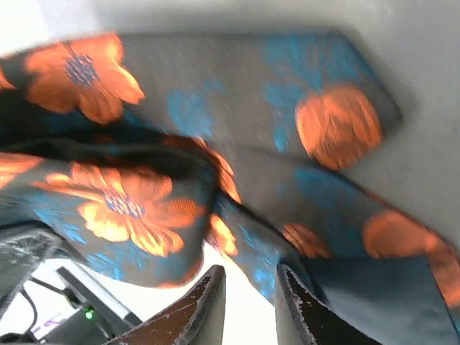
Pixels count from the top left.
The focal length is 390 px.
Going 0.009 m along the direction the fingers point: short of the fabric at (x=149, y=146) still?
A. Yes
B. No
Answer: A. Yes
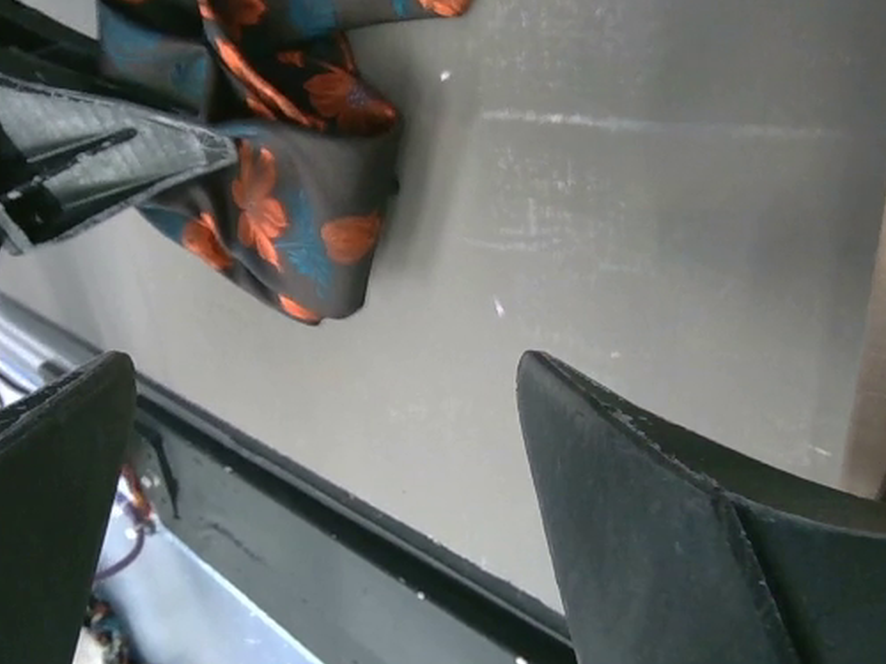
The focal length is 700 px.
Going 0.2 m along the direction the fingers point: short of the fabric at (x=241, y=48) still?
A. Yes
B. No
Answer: B. No
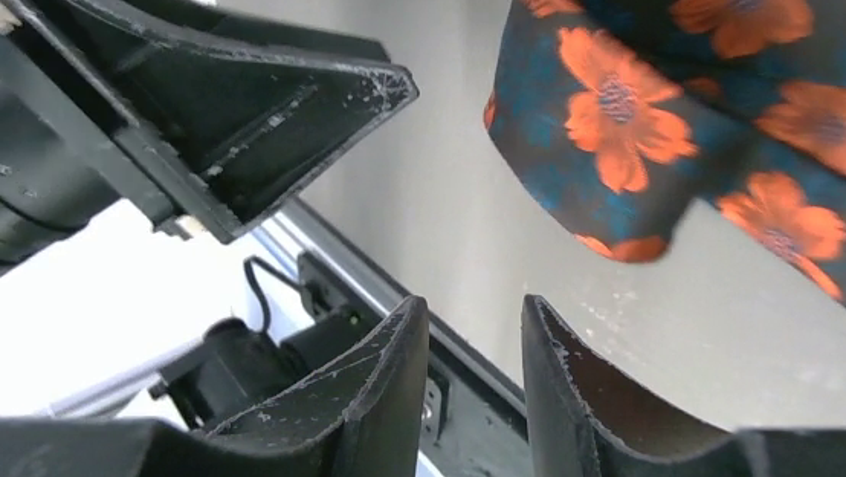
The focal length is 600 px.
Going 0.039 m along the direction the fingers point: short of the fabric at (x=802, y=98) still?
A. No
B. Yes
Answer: B. Yes
